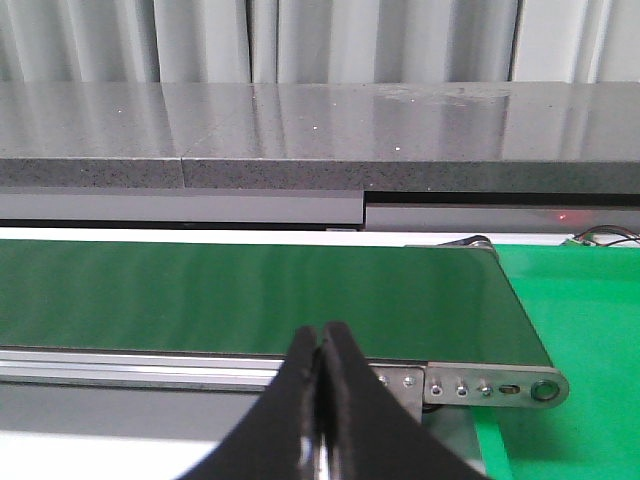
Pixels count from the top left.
- camera range to the spot at pixel (514, 177): 0.57 metres.
- the spot at pixel (237, 46) distance to camera: 1.11 metres.
- deeper of the spot at pixel (99, 266) and the spot at pixel (290, 49): The spot at pixel (290, 49).
- depth reading for the spot at pixel (303, 49): 1.12 metres.
- the spot at pixel (548, 58) distance to camera: 1.08 metres.
- straight-line distance the spot at pixel (303, 49) to the spot at pixel (297, 56): 0.02 metres.
